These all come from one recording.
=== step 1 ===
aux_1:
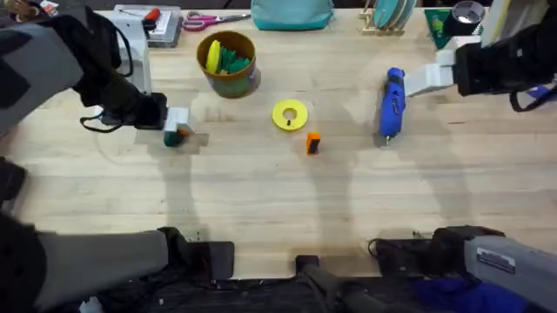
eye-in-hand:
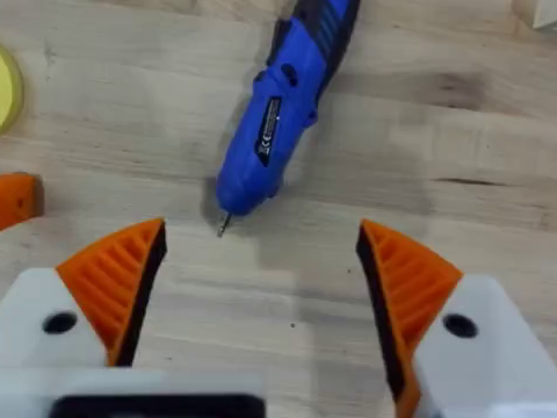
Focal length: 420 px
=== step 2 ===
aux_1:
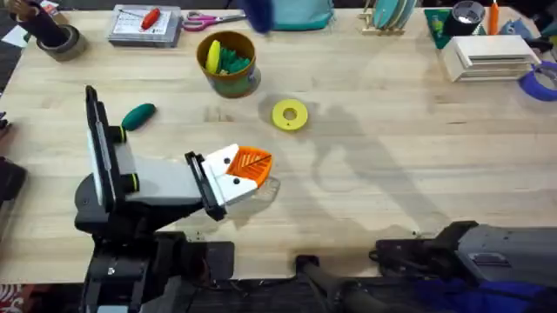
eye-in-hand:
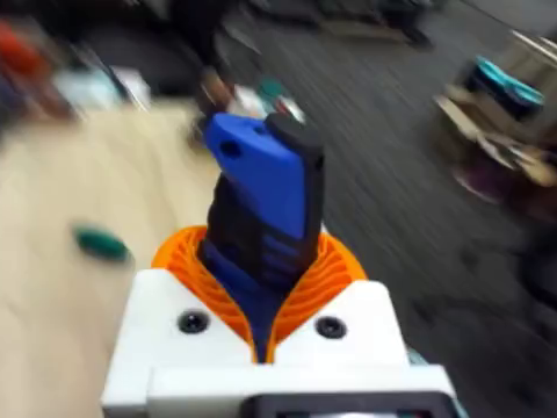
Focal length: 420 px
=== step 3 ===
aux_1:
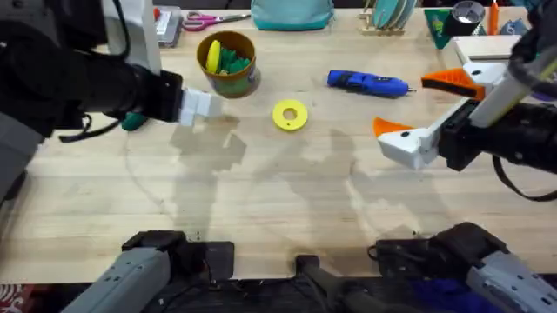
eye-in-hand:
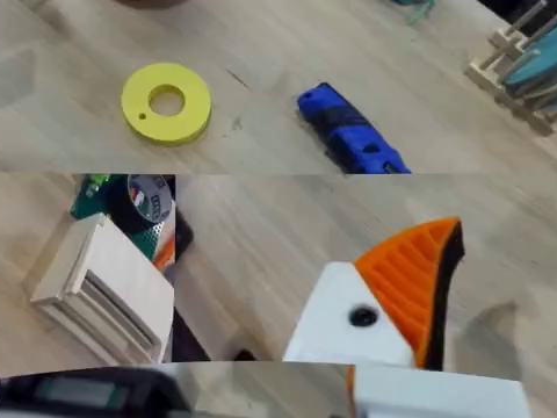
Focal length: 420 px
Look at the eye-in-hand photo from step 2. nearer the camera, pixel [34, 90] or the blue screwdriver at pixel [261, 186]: The blue screwdriver at pixel [261, 186].
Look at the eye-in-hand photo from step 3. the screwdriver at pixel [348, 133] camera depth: 443 mm.
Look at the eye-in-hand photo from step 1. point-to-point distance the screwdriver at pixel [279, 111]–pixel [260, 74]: 33 mm.
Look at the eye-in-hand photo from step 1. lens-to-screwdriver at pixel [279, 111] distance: 313 mm.
